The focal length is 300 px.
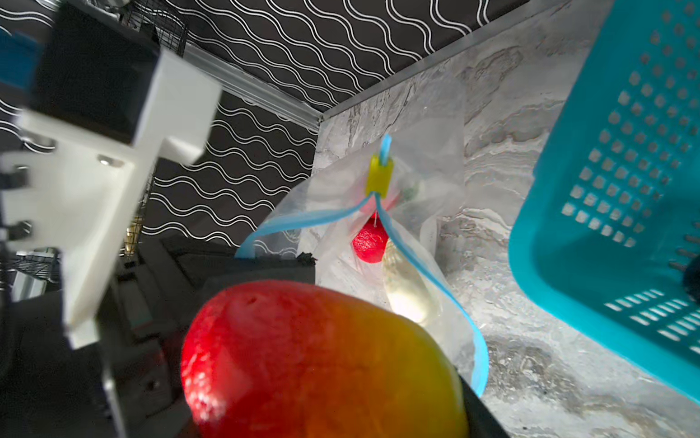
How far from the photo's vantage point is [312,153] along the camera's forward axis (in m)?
0.720

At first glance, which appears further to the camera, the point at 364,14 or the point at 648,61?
the point at 364,14

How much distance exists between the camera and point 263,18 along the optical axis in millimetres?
462

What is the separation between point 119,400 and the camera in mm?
77

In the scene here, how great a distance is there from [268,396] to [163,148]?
0.260 feet

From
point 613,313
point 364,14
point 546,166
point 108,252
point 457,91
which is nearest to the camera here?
point 108,252

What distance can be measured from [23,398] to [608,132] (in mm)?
276

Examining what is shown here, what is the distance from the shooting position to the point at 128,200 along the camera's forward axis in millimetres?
93

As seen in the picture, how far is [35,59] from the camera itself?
76mm

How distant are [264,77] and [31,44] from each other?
1.907 feet

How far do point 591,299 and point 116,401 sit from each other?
203 mm

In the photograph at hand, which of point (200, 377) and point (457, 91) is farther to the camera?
point (457, 91)

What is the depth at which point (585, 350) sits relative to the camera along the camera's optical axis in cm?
23.2

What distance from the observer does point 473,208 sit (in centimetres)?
33.0

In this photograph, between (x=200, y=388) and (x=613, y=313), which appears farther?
(x=613, y=313)

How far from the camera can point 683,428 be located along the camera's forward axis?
0.623 ft

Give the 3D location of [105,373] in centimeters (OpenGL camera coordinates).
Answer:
(-6.6, -3.9, -8.0)

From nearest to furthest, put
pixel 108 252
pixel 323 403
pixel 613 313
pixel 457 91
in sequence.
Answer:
pixel 323 403
pixel 108 252
pixel 613 313
pixel 457 91

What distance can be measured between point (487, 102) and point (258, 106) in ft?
1.557

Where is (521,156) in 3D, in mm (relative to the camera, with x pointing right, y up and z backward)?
(167, 57, -301)

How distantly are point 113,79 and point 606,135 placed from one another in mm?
232

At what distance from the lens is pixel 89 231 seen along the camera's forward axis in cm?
9.6

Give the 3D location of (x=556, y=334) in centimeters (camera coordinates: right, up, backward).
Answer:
(16.5, -8.7, -24.9)
